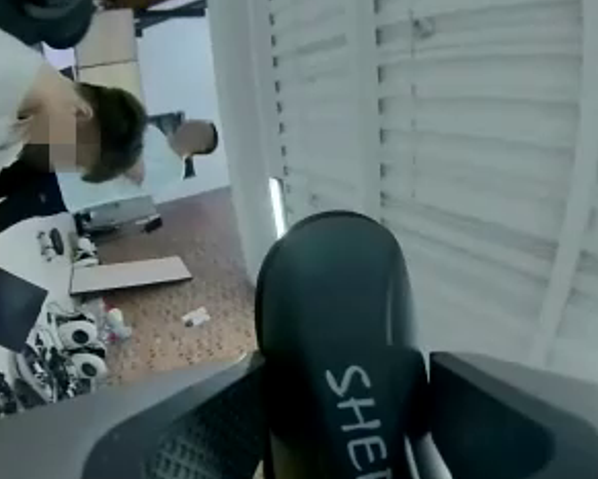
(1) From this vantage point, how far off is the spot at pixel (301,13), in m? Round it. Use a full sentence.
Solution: Along the camera's viewing axis, the spot at pixel (301,13) is 2.55 m out.
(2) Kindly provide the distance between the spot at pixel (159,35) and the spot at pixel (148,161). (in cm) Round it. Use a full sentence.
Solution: The real-world distance between the spot at pixel (159,35) and the spot at pixel (148,161) is approximately 603 cm.
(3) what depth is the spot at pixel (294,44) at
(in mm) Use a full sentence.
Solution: The spot at pixel (294,44) is at a depth of 2779 mm.
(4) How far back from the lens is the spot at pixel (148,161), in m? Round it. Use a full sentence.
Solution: The estimated depth of the spot at pixel (148,161) from the camera is 1.51 m.
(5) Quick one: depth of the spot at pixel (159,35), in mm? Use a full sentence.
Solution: Along the camera's viewing axis, the spot at pixel (159,35) is 5580 mm out.
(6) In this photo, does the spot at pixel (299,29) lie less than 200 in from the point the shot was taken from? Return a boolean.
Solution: true
